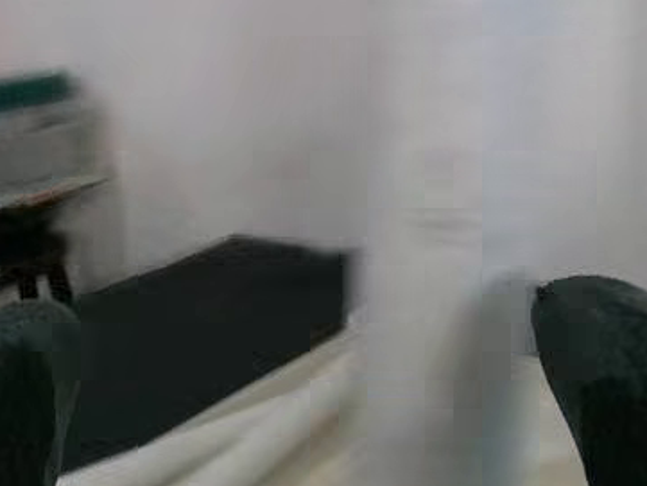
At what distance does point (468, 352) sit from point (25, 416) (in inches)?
2.36

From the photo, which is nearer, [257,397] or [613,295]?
[613,295]

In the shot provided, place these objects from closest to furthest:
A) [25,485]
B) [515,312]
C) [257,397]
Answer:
[25,485] < [515,312] < [257,397]

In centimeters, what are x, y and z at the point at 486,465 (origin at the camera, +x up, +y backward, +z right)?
(-3.2, -10.7, 2.3)

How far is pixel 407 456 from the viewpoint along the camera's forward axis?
10.7 cm

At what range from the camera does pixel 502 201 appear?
0.108m

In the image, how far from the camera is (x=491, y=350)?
10.5 cm

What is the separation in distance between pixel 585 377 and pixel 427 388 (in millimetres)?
26

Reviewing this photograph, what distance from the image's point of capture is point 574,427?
0.295ft

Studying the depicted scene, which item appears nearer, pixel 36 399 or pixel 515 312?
pixel 36 399

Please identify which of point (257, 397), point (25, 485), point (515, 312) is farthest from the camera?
point (257, 397)

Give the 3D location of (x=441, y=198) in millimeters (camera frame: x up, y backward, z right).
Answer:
(6, -107, 17)

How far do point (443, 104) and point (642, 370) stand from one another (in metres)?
0.047

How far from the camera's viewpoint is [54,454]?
0.085 m

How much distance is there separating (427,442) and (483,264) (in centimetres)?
2.7

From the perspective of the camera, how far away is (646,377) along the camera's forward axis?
7.6cm

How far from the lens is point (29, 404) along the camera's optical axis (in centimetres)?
7.7

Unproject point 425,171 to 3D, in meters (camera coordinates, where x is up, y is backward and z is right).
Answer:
(0.010, -0.107, 0.015)

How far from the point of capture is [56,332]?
8.8cm

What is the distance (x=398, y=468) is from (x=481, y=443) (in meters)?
0.012

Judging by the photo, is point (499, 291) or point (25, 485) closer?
point (25, 485)

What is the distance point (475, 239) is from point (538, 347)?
0.017 m

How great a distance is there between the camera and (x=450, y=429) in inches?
4.16
